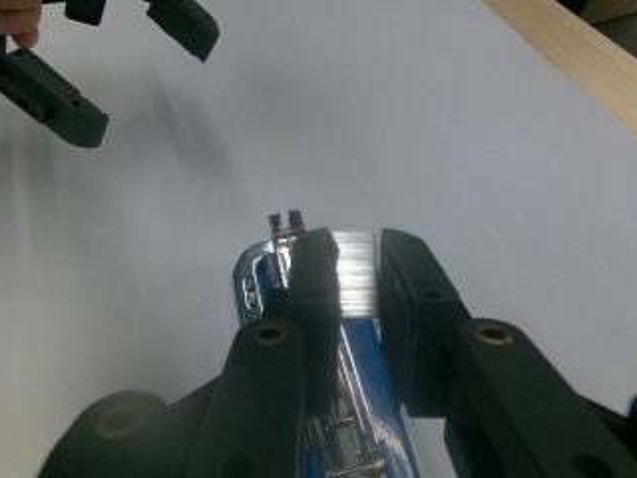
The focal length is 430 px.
> Tell me the distance from the camera to the staple strip seen at <353, 271>. Use millimetres. Roughly is fine.
About 92 mm.
> Tell me the distance from the camera to the point at <450, 391>. Use millimetres. Roughly is fine.
About 74 mm.
> Tell me the distance from the camera to the point at <556, 303>. Use millimetres. Roughly is fine.
About 206 mm.
> Tell me the distance from the camera to the point at <289, 375>. Use millimetres. Roughly is fine.
About 60 mm.
> Tell me the distance from the camera to the point at <313, 351>. Use millimetres. Roughly is fine.
About 78 mm.
